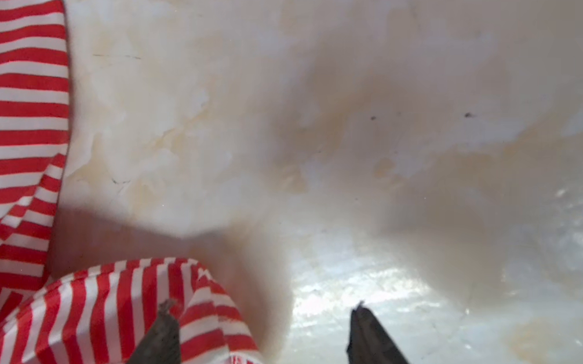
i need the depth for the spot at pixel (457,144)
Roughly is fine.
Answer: 11 centimeters from the camera.
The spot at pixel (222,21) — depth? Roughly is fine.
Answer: Approximately 12 centimeters.
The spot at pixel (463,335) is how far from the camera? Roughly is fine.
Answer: About 13 centimeters.
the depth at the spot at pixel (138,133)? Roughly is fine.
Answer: 14 centimeters, roughly.
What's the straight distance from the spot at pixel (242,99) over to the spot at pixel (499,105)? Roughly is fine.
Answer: Looks like 7 centimeters.
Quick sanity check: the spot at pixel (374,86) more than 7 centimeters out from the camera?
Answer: yes
